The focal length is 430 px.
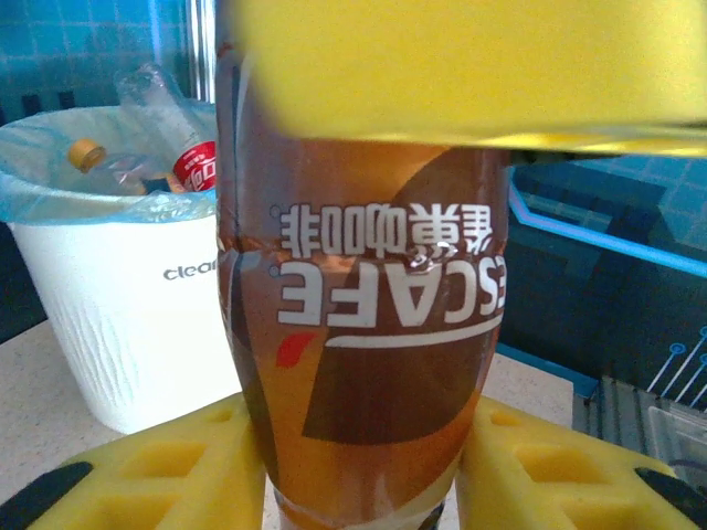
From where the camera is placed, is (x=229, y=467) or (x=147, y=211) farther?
(x=147, y=211)

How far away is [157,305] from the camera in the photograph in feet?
1.182

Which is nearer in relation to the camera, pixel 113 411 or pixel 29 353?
pixel 113 411

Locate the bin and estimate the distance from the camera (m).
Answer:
[123,332], 0.374 m

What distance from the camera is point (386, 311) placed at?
0.200ft

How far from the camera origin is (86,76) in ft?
1.802

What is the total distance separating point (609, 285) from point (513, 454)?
2.005ft

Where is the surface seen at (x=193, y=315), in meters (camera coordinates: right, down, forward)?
(-0.142, 0.045, 0.382)

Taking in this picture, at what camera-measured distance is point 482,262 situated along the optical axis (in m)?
0.064

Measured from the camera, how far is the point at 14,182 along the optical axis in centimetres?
30.0

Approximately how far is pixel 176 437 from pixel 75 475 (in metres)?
0.015

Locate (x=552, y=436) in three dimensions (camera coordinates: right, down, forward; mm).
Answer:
(33, 29, 71)

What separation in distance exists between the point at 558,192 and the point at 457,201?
1.878ft

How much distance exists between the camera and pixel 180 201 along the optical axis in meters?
0.307

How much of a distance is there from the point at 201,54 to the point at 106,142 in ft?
0.915

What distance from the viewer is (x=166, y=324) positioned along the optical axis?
37.5 cm

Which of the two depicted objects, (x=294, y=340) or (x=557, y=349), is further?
(x=557, y=349)

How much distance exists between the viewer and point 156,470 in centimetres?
7.0
